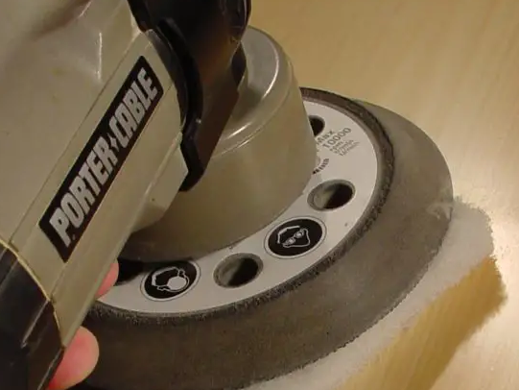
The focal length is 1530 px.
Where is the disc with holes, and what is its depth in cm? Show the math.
Location: (285, 268)
Edges: (109, 389), (443, 158)
Span in pixels = sqrt((443 - 109)^2 + (389 - 158)^2) = 406 px
Actual span ≈ 14.1 cm
Depth = focal length * actual span / span in pixels = 1530 * 14.1 / 406 = 53.1 cm
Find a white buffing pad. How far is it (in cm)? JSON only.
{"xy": [326, 375], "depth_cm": 53.2}
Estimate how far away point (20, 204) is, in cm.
41.7
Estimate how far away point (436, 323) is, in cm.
55.4
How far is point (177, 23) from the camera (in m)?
0.467
